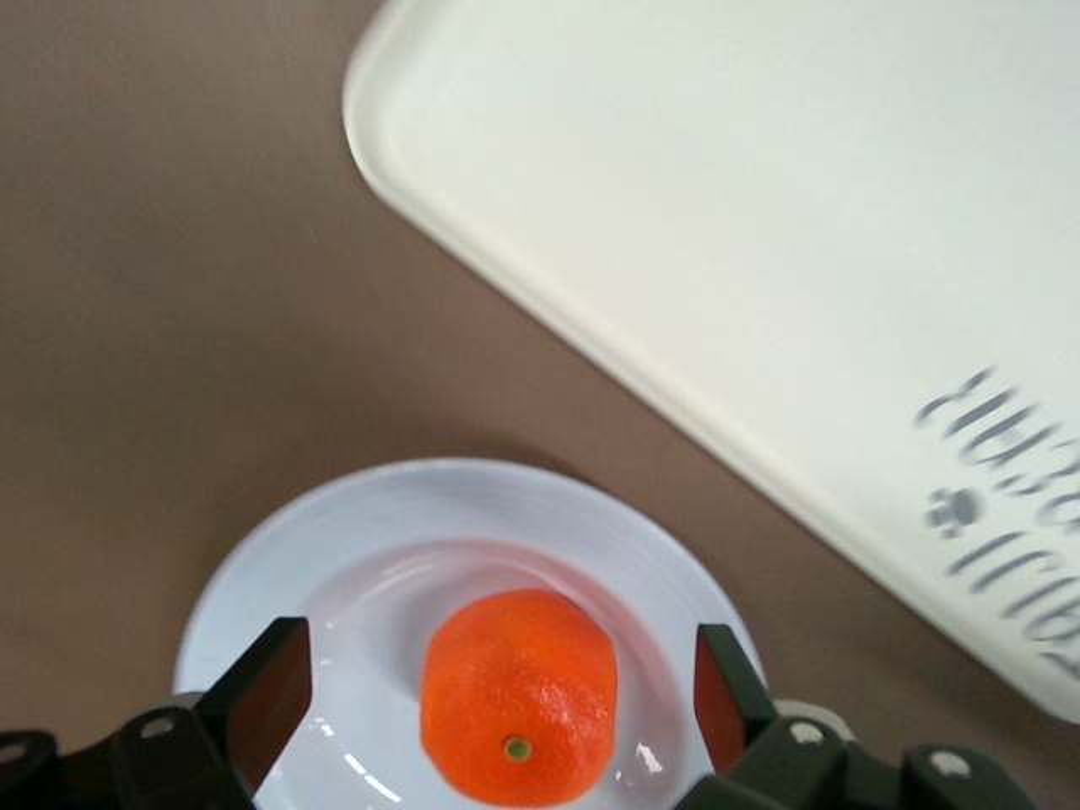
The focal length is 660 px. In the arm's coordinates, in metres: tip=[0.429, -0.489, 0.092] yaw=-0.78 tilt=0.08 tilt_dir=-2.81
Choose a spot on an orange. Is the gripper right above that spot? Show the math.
Orange: pixel (518, 691)
Where the gripper would land: (523, 553)
Error right in the picture ≈ 0.001 m
Error up in the picture ≈ -0.033 m
Picture right, in the arm's axes = (cos(yaw), sin(yaw)) = (cos(-0.78), sin(-0.78)) = (0.711, -0.703)
Picture up, in the arm's axes = (-sin(yaw), cos(yaw)) = (0.703, 0.711)
Move = error right · picture right + error up · picture up = 0.001 · (0.711, -0.703) + (-0.033) · (0.703, 0.711) = (-0.022, -0.024) m
Target = tip + move = (0.429, -0.489) + (-0.022, -0.024) = (0.407, -0.513) m
Length of the move = √((-0.022)² + (-0.024)²) = 0.033 m
Lined up (within 0.02 m)? 0.033 ≥ 0.02, so no
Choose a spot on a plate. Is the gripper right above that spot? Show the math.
Plate: pixel (383, 549)
Where the gripper would land: (523, 553)
Error right in the picture ≈ -0.050 m
Error up in the picture ≈ 0.002 m
Picture right, in the arm's axes = (cos(yaw), sin(yaw)) = (cos(-0.78), sin(-0.78)) = (0.711, -0.703)
Picture up, in the arm's axes = (-sin(yaw), cos(yaw)) = (0.703, 0.711)
Move = error right · picture right + error up · picture up = -0.050 · (0.711, -0.703) + 0.002 · (0.703, 0.711) = (-0.034, 0.037) m
Target = tip + move = (0.429, -0.489) + (-0.034, 0.037) = (0.395, -0.452) m
Length of the move = √((-0.034)² + 0.037²) = 0.050 m
Lined up (within 0.02 m)? 0.050 ≥ 0.02, so no
